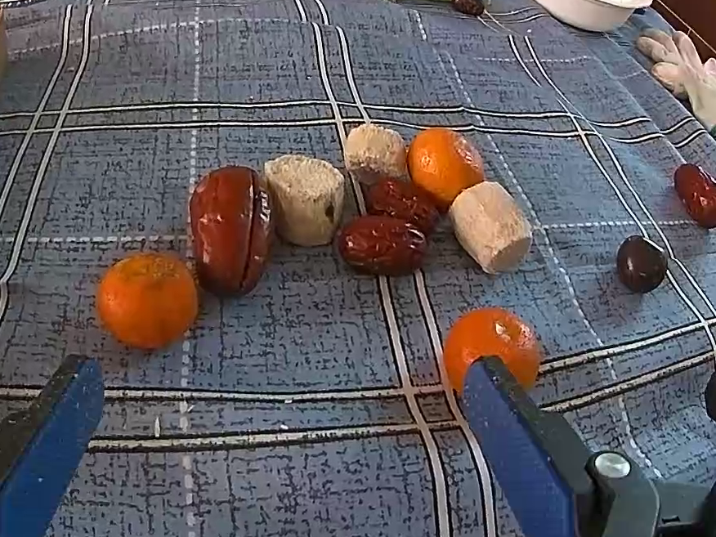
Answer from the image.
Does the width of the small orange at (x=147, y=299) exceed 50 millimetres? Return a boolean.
false
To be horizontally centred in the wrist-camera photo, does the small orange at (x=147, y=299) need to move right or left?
right
